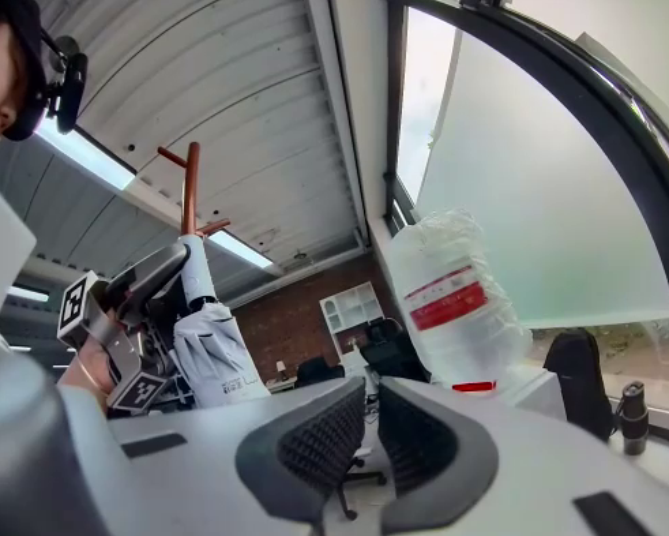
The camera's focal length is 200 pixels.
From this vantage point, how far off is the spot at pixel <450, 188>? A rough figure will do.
1.2 m

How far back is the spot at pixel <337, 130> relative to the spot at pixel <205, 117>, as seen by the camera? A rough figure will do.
0.4 m

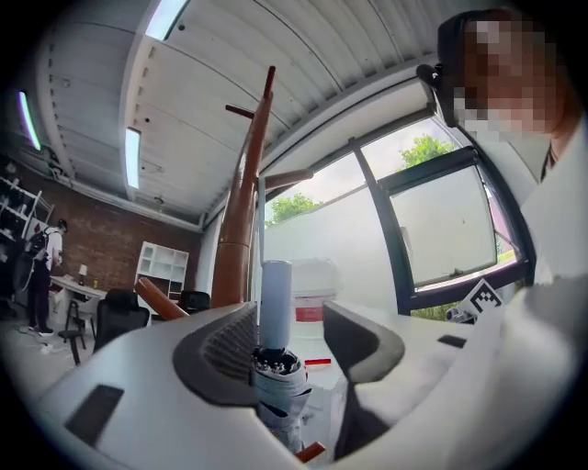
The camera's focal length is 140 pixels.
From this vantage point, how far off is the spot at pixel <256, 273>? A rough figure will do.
1.8 m

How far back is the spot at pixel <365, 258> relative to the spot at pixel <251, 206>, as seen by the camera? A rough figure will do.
0.8 m

